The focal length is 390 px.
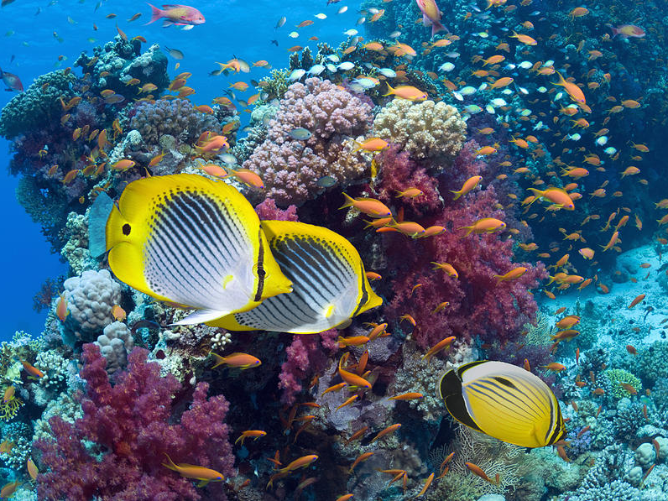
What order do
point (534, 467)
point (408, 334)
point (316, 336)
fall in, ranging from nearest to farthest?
1. point (316, 336)
2. point (408, 334)
3. point (534, 467)

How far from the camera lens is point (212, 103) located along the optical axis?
398 inches

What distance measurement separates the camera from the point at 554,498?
248 inches

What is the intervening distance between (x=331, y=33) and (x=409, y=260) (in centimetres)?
5956

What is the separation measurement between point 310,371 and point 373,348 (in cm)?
83

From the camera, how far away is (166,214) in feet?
3.57

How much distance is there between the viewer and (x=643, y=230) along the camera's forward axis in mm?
15211

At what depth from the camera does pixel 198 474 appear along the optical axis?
2.78 metres

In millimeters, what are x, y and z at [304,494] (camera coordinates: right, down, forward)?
(-304, 2495, 3966)

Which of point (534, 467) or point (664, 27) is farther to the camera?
point (664, 27)

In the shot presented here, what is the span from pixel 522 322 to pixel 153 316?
4680mm

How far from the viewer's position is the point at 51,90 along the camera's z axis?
10190mm

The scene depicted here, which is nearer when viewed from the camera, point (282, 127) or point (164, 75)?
point (282, 127)

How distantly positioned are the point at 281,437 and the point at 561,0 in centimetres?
1757

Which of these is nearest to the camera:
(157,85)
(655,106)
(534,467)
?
(534,467)

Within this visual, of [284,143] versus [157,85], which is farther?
[157,85]

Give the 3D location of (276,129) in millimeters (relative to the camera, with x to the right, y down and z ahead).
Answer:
(-725, -1526, 4906)

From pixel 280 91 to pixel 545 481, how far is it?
29.0 ft

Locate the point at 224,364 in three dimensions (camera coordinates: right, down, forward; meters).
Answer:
(-0.99, 1.03, 3.50)

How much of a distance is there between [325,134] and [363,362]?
2787 mm

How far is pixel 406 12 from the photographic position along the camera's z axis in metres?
18.3

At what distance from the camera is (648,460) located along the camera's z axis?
6.64 meters

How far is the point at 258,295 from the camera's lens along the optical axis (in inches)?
41.7
